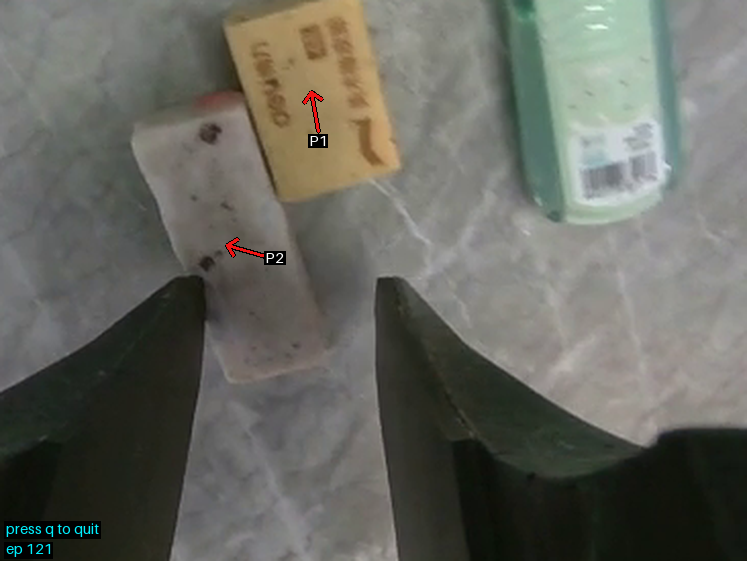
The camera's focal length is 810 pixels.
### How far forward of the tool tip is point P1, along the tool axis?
Around 1.5 centimeters.

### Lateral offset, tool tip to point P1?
Right by 0.5 centimeters.

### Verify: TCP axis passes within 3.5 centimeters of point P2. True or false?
True.

